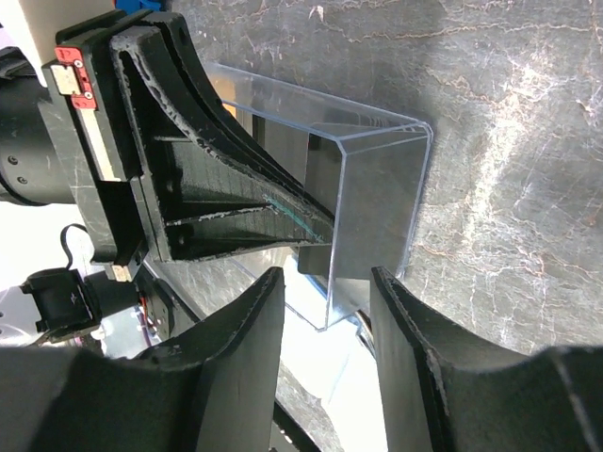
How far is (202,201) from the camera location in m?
0.190

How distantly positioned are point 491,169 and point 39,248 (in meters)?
0.855

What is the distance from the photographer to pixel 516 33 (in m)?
0.148

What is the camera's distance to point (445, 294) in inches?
8.14

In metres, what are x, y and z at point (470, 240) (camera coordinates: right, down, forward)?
(0.080, 0.007, 0.187)

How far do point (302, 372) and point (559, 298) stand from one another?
226 mm

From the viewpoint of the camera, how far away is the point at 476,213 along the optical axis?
0.594 ft

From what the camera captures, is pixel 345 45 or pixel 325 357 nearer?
pixel 345 45

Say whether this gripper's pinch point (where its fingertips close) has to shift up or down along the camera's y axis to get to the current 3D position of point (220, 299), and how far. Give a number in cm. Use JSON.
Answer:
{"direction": "down", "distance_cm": 5.9}

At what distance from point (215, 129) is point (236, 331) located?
109mm

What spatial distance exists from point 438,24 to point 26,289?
0.521 m

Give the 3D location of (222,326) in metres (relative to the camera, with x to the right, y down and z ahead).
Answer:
(-0.017, 0.022, 0.091)

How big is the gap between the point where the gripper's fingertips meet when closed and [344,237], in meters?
0.028

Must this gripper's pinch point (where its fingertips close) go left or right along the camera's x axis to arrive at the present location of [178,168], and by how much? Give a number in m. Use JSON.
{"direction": "left", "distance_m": 0.062}

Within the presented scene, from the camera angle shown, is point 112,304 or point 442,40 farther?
point 112,304

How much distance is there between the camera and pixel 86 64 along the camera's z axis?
13.3 centimetres

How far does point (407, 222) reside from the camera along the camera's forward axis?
208 mm

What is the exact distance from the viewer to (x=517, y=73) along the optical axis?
5.97 inches

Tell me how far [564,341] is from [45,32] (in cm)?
22.6

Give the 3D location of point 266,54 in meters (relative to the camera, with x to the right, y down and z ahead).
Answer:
(-0.022, -0.110, 0.262)

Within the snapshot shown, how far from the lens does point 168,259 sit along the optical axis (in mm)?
192

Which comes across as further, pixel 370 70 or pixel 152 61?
pixel 370 70

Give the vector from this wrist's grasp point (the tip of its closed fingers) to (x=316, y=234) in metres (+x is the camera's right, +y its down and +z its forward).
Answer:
(-0.002, -0.013, 0.054)

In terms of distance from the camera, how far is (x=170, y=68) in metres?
0.157

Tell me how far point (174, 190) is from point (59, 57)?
6.8cm

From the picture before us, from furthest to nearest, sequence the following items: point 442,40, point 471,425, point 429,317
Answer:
1. point 442,40
2. point 429,317
3. point 471,425

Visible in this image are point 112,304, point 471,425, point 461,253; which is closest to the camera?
point 471,425
